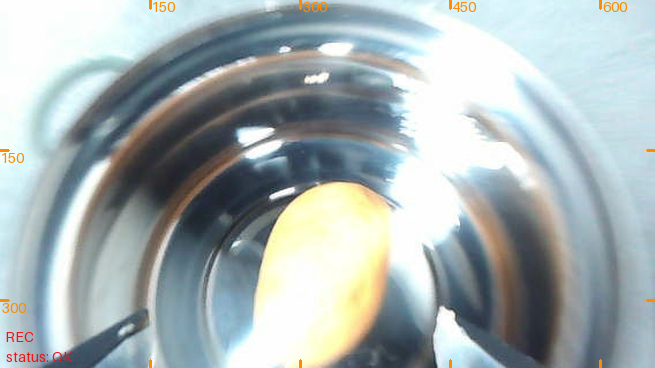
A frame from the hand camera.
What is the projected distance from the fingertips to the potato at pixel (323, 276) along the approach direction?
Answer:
In the gripper's forward direction, the gap from the tips to the potato at pixel (323, 276) measures 8.4 cm.
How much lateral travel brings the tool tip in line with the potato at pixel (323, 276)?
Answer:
Laterally, the potato at pixel (323, 276) lies away from the gripper tips by 1.3 cm to the right.
